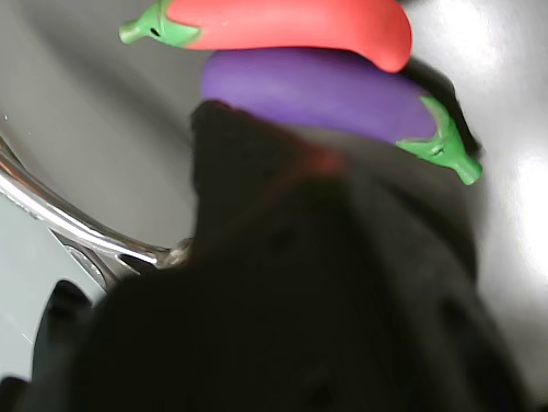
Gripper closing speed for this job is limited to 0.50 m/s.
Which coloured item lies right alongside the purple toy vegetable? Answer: The red one with a green end
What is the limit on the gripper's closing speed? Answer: 0.50 m/s
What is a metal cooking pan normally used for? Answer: Cooking food
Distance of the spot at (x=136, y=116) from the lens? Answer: 12.7 inches
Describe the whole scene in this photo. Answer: Two toy-like vegetables, one red and one purple, both with green stem ends, lie together on a grey metal surface. A dark, blurry gripper covers much of the lower part of the view. A shiny curved metal rim runs along the left side, with a pale surface beyond it.
